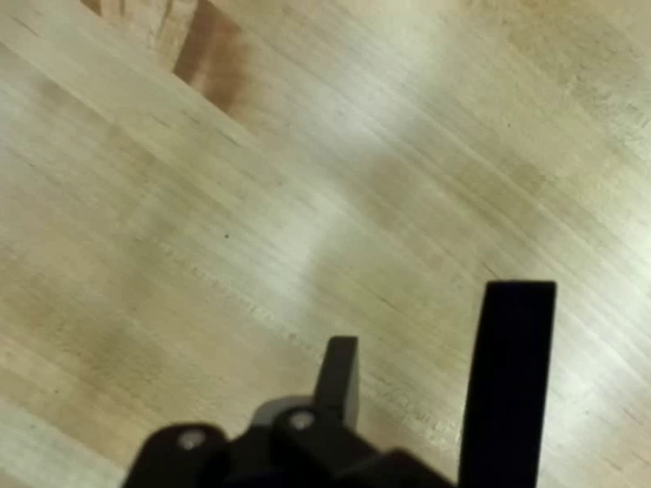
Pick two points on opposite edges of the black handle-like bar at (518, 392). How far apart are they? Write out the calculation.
True size ≈ 1.9 cm
Endpoints: (468, 387), (546, 396)
Size in pixels = sqrt((546 - 468)^2 + (396 - 387)^2) = 79 px
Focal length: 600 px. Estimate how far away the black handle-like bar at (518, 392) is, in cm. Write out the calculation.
Distance = focal length * true size / size in pixels = 600 * 1.9 / 79 = 14.4 cm
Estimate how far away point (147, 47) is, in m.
0.20
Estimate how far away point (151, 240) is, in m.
0.22
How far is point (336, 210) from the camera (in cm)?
21.8
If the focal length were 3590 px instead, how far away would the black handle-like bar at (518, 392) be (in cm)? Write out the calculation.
Distance = focal length * true size / size in pixels = 3590 * 1.9 / 79 = 86.3 cm
